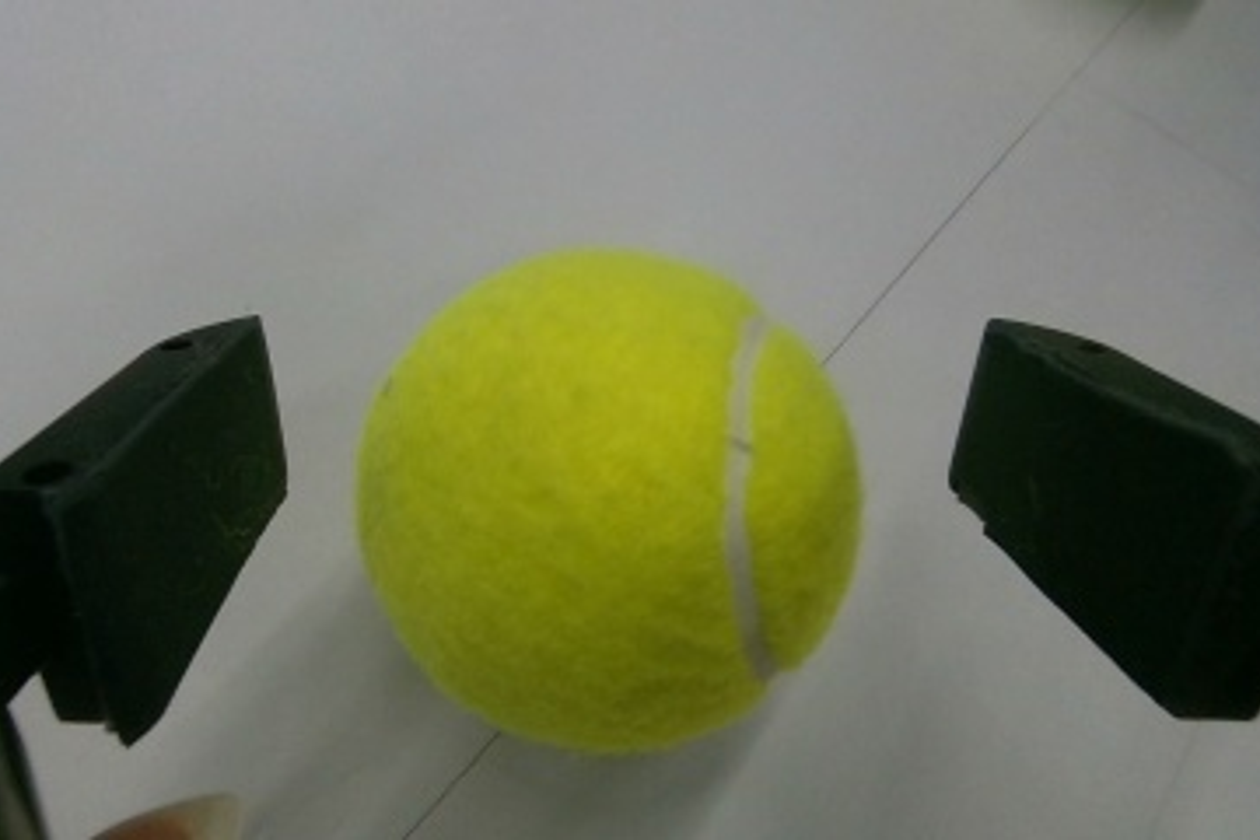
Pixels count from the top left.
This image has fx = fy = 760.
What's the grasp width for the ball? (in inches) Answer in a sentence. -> The ball has a width of 2.2 inches.
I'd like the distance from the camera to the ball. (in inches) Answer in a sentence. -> The ball sits 2.9 inches from the camera.
